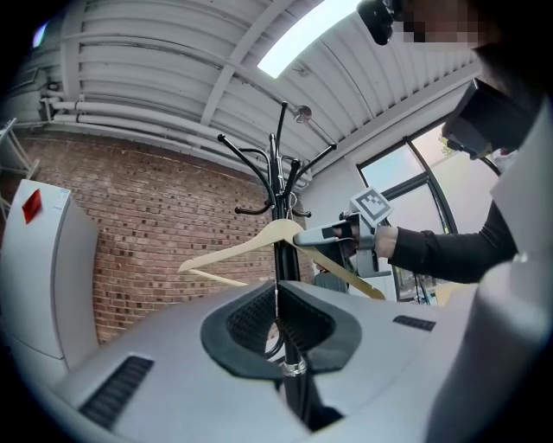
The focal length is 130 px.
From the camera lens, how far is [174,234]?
994 mm

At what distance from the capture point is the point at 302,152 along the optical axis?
202.2cm

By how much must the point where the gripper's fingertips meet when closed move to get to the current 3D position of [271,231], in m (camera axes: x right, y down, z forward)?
(-0.018, -0.033, 0.127)

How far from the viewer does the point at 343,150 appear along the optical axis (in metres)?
1.782

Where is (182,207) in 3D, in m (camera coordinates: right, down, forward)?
(-0.922, -0.131, 1.112)

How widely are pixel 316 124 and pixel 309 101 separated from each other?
0.354 metres

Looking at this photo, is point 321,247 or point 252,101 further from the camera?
point 252,101

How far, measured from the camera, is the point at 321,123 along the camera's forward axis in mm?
1532

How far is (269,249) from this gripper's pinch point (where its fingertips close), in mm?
1559

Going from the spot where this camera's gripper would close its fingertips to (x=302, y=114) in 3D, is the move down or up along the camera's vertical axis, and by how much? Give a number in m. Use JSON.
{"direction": "up", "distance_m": 1.073}

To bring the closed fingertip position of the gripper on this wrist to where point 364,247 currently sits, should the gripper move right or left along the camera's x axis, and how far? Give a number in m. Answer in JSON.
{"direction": "right", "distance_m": 0.128}

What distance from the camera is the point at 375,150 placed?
1.659 meters

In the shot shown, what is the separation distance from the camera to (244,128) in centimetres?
148.8

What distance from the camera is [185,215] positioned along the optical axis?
111.0cm

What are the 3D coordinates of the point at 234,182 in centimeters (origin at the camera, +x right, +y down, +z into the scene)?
(-55.1, -48.9, 161.7)

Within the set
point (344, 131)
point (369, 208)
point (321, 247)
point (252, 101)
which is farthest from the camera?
point (344, 131)

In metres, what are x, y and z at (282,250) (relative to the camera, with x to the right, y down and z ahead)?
(0.010, 0.061, 0.263)

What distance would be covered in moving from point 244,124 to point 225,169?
0.646 m

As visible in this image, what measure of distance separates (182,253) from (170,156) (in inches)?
42.65

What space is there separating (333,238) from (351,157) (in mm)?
2218

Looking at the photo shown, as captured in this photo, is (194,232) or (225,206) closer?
(194,232)

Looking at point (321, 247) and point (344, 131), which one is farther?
point (344, 131)

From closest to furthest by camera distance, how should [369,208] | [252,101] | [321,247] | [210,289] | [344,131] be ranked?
1. [369,208]
2. [321,247]
3. [210,289]
4. [252,101]
5. [344,131]

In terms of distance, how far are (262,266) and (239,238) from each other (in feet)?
1.382

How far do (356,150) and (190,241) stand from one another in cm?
253.1

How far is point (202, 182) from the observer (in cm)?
132.7

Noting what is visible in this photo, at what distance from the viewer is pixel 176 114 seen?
1.055 meters
